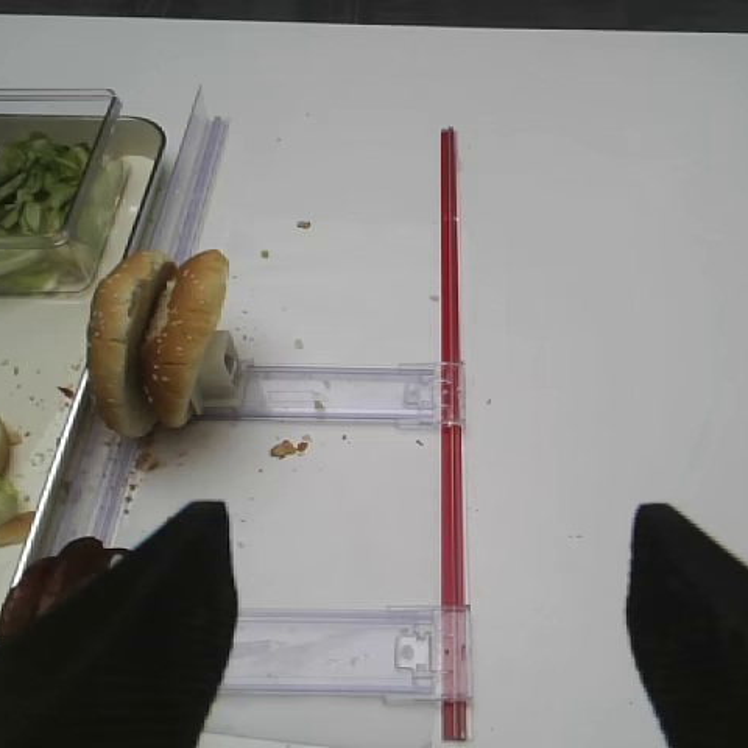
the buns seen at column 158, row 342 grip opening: 25 millimetres.
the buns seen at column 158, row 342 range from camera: 336 millimetres.
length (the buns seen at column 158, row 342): 79 millimetres.
